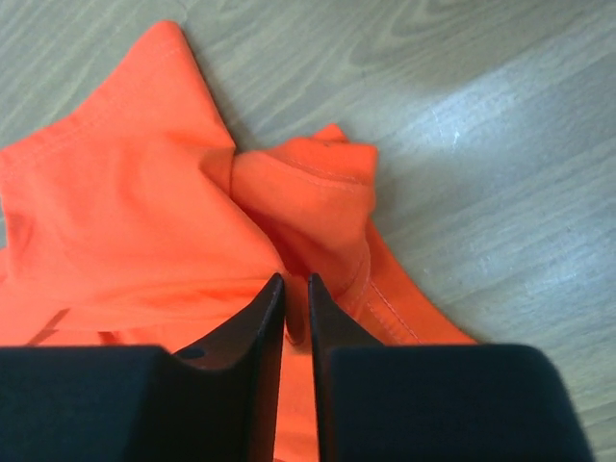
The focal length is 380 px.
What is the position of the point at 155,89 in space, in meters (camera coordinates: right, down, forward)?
(-0.084, -0.078, 0.202)

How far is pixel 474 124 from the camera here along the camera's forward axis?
171 mm

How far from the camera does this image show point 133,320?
0.663 feet

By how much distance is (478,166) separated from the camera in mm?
173

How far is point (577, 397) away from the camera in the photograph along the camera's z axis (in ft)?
0.580

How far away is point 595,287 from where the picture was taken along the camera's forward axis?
0.167 metres

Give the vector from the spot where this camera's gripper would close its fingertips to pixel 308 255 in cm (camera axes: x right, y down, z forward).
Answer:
(0.5, -1.0, 1.7)

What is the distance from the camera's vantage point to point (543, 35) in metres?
0.158

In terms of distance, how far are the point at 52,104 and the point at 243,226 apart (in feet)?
0.550

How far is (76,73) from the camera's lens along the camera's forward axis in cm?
22.5

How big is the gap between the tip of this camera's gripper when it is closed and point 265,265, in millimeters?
17

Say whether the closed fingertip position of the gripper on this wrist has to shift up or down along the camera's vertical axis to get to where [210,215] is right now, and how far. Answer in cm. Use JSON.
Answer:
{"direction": "up", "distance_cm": 2.8}

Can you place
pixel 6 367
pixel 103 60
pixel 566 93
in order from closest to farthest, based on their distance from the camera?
pixel 6 367 < pixel 566 93 < pixel 103 60

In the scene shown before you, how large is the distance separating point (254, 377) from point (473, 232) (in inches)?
5.46

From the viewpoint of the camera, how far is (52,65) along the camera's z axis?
0.750 ft

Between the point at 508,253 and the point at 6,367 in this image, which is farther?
the point at 508,253

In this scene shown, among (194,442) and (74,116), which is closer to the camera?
(194,442)

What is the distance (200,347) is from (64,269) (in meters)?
0.182

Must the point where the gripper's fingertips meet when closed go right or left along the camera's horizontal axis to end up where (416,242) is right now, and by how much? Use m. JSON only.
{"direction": "right", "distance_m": 0.058}

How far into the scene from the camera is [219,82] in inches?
7.90

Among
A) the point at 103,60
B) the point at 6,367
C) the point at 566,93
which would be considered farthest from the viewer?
the point at 103,60

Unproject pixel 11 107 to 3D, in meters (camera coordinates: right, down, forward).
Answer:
(-0.194, -0.082, 0.242)

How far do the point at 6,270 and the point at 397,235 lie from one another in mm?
248

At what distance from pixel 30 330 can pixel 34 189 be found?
0.090m

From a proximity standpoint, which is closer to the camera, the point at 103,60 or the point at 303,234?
the point at 303,234

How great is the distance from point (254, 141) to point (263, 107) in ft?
0.059

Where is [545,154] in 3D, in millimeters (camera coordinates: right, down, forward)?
(103, -35, 165)
